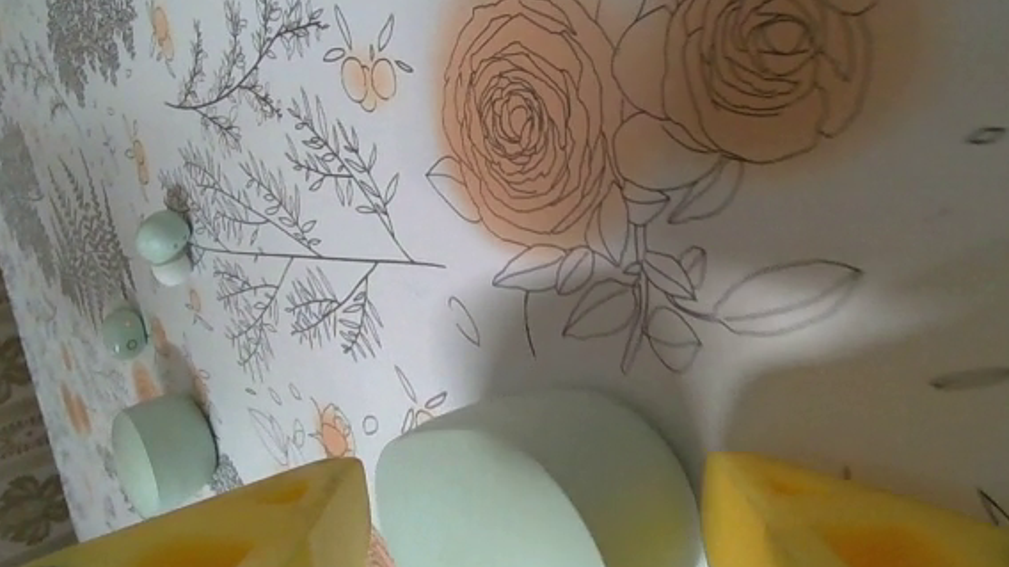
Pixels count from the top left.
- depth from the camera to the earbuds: 0.30 m.
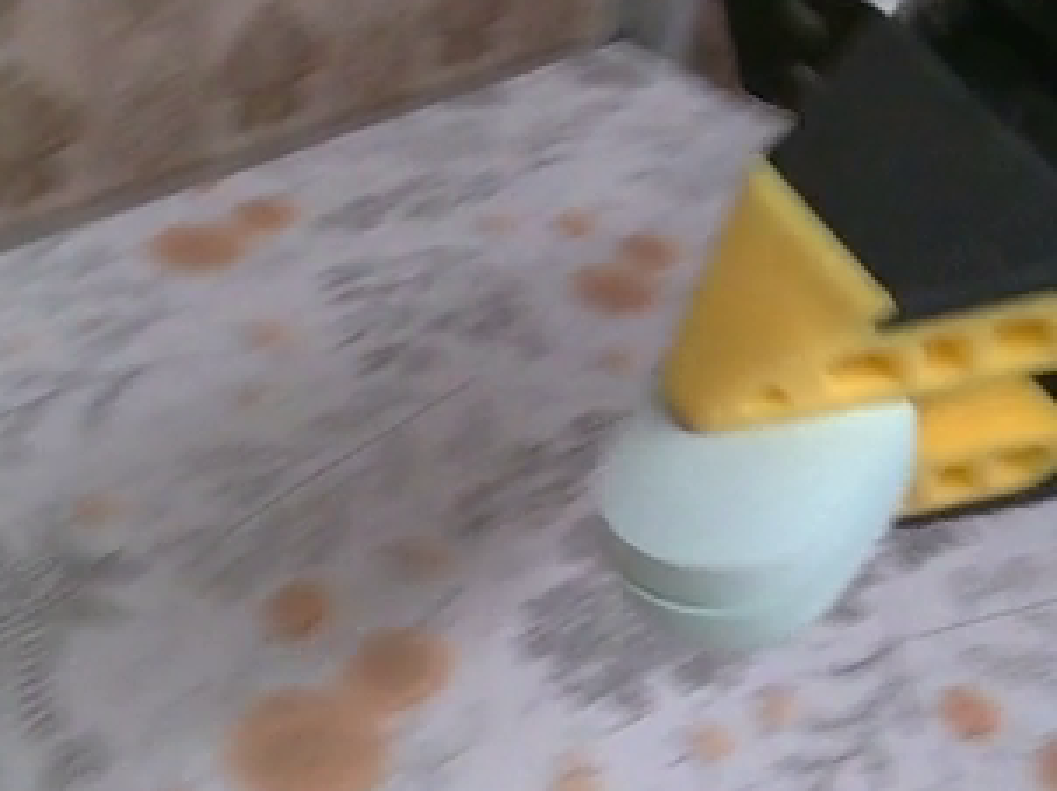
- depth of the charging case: 0.20 m.
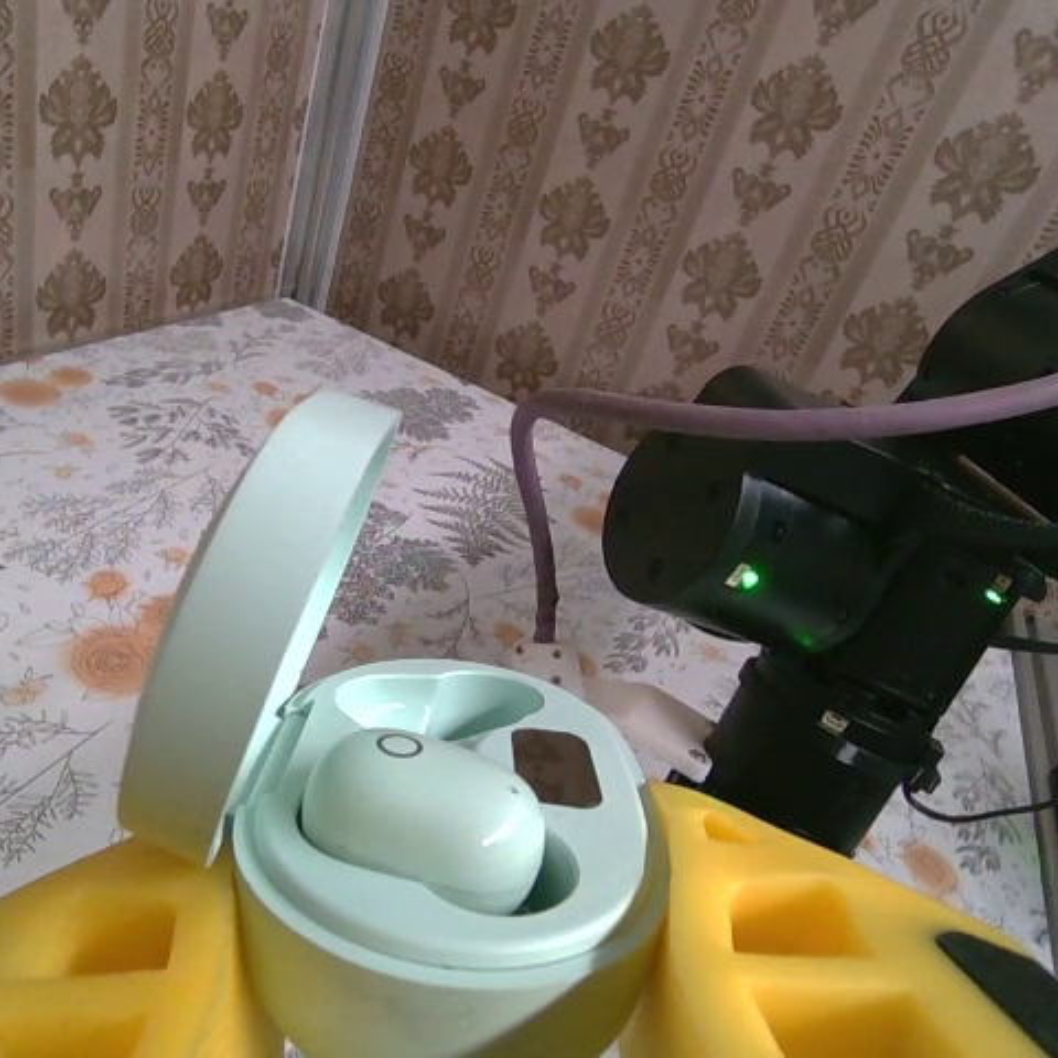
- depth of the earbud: 0.07 m.
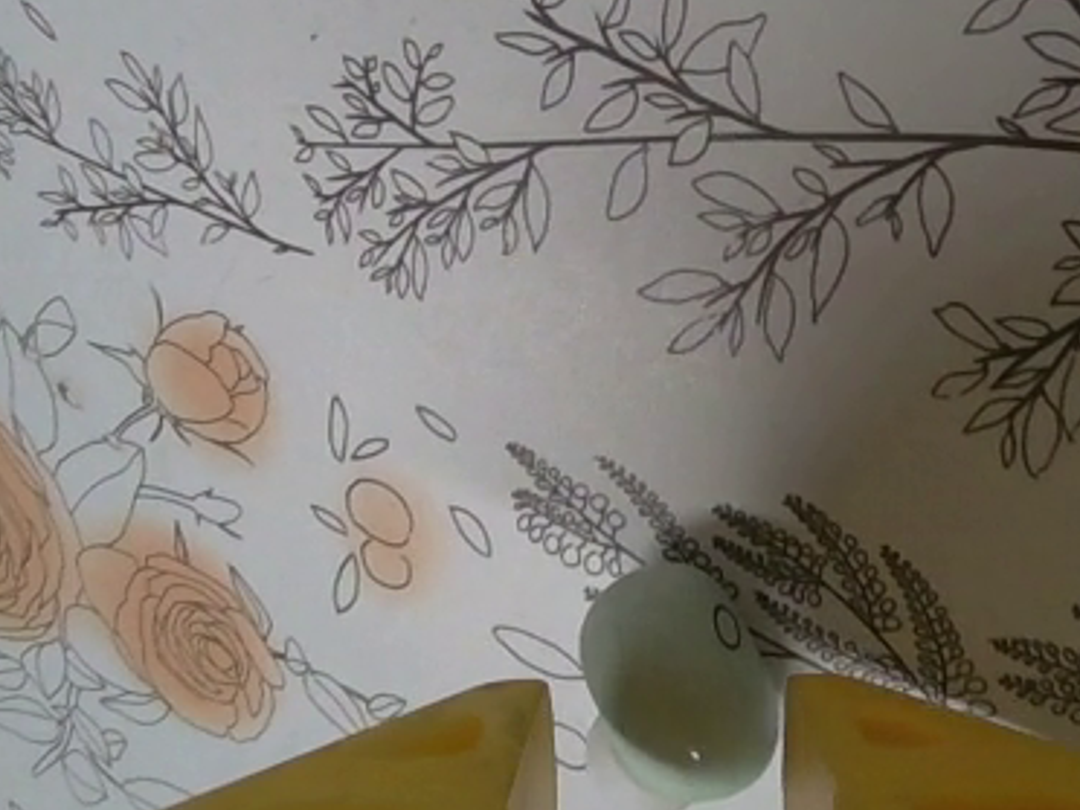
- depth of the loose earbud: 0.10 m.
